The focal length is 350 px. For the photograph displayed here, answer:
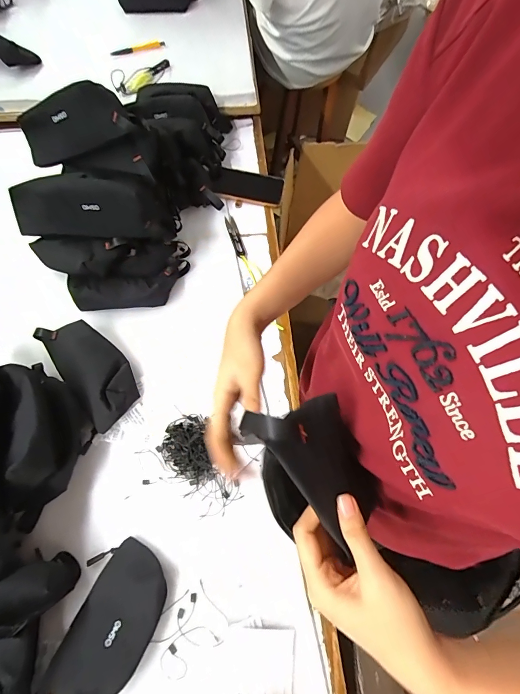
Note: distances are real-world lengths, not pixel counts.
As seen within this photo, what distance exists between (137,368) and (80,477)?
0.610ft

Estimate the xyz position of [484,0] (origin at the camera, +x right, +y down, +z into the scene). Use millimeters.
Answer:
(118, -182, 182)

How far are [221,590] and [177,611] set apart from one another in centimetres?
6.4

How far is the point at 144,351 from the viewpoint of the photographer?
1.999ft

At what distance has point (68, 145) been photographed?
0.562m

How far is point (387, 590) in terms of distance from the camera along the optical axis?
239mm

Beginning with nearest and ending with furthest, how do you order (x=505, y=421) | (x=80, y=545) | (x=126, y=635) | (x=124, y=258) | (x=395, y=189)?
(x=505, y=421) → (x=395, y=189) → (x=126, y=635) → (x=80, y=545) → (x=124, y=258)

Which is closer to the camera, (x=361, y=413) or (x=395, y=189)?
(x=395, y=189)

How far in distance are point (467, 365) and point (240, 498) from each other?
0.418m

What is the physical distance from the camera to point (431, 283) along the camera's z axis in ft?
0.662

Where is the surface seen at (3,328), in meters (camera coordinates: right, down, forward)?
(-0.461, -0.034, 0.625)

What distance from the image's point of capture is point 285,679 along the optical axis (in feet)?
1.473

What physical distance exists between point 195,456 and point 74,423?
0.602 feet

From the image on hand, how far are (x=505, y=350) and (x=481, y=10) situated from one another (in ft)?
0.590

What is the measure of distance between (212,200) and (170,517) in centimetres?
57.5

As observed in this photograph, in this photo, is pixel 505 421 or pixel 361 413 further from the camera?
pixel 361 413

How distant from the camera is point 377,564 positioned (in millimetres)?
247

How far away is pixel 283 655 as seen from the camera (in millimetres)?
454

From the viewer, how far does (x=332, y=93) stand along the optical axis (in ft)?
4.382

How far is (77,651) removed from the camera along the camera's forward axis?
0.434m

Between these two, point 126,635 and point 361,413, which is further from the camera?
point 126,635

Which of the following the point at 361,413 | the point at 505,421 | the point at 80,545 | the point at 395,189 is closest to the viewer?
the point at 505,421

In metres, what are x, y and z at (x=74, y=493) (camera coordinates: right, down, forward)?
(-0.280, 0.219, 0.523)
